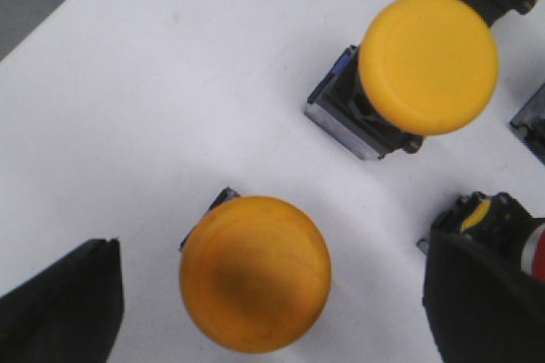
Planning a pinch grasp on the yellow button seen at (428, 56): how wide is it, in mm? 38 mm
Could you estimate how far the yellow button seen at (428, 56) is from the camera, in mm? 129 mm
